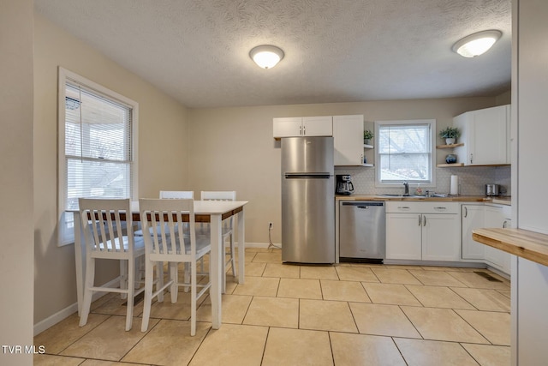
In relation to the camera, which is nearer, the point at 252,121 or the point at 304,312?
the point at 304,312

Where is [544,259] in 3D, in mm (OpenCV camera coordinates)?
(978, 276, 849)

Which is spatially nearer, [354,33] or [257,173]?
[354,33]

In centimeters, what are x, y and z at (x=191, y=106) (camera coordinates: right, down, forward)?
(-146, -134, 414)

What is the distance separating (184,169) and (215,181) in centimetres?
57

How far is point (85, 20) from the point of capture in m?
1.90

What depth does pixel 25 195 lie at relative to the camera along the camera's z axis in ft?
3.03

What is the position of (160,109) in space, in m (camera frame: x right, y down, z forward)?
(-1.64, -1.07, 3.39)

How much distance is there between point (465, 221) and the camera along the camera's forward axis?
309cm

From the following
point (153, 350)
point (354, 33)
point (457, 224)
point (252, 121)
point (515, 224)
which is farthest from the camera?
point (252, 121)

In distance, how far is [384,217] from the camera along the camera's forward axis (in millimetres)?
3248

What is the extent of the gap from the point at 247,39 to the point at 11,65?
1.72m

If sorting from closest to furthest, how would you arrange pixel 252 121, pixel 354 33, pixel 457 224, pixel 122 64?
1. pixel 354 33
2. pixel 122 64
3. pixel 457 224
4. pixel 252 121

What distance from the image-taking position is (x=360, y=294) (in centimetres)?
243

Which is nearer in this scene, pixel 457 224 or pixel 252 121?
pixel 457 224

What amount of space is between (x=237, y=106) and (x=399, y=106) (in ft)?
8.81

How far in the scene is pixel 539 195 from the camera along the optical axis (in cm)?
113

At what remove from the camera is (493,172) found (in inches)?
139

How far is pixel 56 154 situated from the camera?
1950 millimetres

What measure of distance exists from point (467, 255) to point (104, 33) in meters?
4.77

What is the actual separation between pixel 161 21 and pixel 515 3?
7.61 ft

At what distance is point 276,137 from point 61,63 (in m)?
2.54

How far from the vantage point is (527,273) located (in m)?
1.17
